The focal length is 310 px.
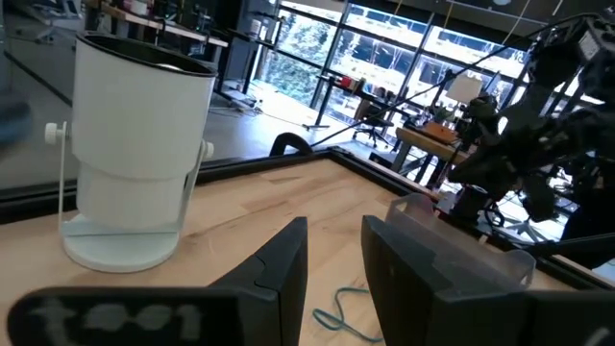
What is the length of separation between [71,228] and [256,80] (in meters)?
5.399

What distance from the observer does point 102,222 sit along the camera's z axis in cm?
26.7

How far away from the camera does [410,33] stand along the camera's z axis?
4.127m

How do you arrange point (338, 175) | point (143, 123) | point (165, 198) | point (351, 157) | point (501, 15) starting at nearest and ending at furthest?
point (143, 123) → point (165, 198) → point (338, 175) → point (351, 157) → point (501, 15)

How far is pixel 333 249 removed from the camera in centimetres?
44.6

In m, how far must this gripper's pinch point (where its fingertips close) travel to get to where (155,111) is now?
0.192

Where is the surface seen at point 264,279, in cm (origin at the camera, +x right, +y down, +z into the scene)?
(-0.9, 2.1, 6.3)

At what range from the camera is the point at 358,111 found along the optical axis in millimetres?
4805

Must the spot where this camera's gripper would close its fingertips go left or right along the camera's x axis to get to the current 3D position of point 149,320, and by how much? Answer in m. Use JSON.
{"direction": "left", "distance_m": 0.028}

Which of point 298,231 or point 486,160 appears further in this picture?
point 486,160

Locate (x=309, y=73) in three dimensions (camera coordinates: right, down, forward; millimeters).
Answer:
(7, -1651, 5010)

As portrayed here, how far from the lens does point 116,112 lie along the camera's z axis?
0.228 metres

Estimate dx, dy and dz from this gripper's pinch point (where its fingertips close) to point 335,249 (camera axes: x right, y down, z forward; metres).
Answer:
(0.028, 0.086, 0.338)

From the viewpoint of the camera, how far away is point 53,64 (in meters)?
3.518

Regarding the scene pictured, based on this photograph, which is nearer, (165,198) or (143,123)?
(143,123)

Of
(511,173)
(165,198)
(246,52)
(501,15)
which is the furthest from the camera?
(246,52)

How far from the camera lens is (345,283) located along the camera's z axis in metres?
0.385

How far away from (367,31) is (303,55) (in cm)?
110.0

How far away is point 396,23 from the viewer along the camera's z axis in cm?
421.1

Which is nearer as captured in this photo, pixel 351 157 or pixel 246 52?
pixel 351 157

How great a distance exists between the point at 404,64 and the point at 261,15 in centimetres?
213.6

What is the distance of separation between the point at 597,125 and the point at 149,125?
0.469 m

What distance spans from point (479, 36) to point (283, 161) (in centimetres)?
400.5

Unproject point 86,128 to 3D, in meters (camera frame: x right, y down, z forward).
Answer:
(-0.170, -0.036, 0.234)

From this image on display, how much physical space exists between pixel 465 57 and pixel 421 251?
445.3 centimetres

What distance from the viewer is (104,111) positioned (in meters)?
0.227

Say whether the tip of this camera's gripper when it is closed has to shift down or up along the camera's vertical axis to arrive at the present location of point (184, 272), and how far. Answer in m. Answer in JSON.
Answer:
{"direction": "down", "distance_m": 0.079}
